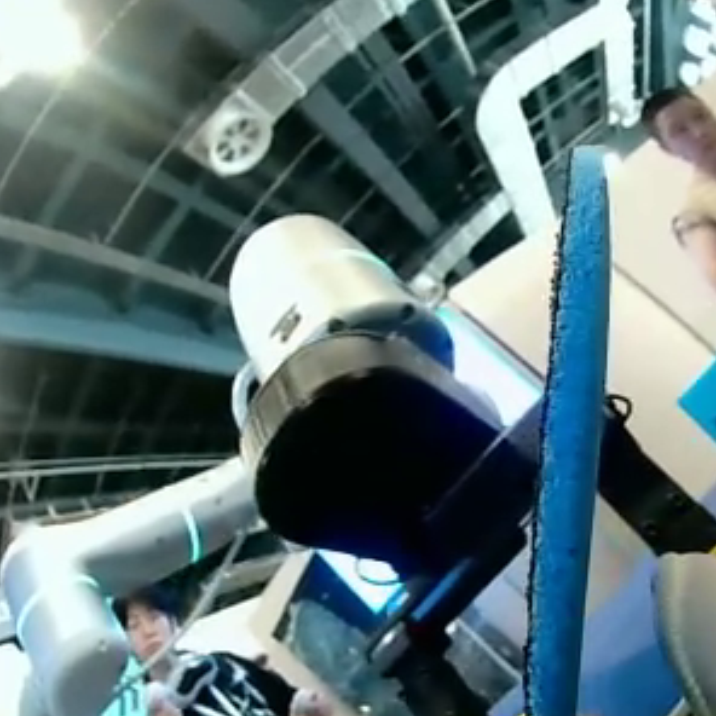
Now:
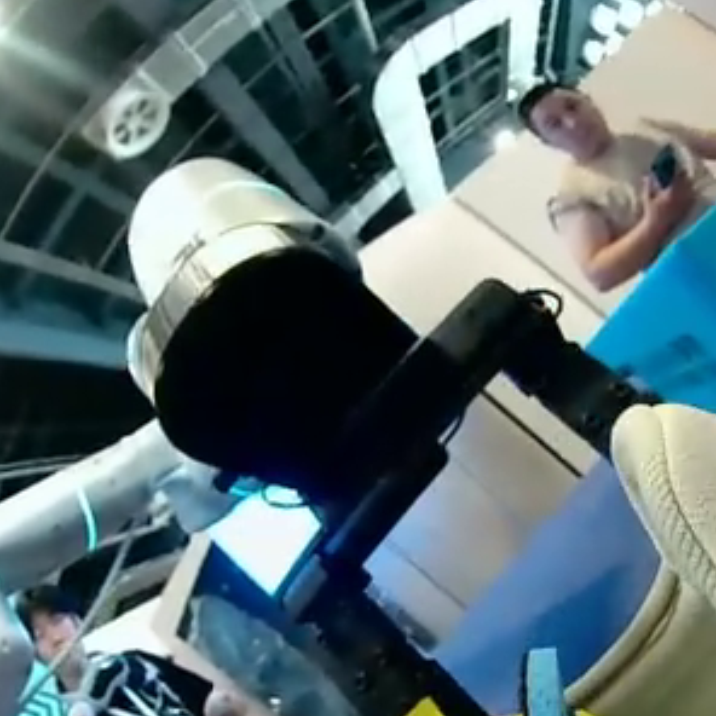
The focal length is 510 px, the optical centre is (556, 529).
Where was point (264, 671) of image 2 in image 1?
[357, 679]
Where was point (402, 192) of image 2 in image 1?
[511, 215]
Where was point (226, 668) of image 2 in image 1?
[318, 671]
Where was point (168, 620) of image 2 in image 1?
[265, 621]
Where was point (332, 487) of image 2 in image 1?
[419, 560]
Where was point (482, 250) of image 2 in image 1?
hidden
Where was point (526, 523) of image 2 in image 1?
[628, 554]
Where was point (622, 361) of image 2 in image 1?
out of view
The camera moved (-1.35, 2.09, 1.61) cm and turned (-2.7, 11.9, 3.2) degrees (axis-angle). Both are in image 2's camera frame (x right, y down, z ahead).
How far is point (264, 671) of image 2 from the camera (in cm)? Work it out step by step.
Match in image 1: (357, 679)
Lens distortion: too large to triangulate
Depth by eye: about 218.6 cm
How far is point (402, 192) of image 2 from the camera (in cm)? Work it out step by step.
Match in image 1: (511, 215)
Lens distortion: too large to triangulate
Depth by eye: about 469.0 cm
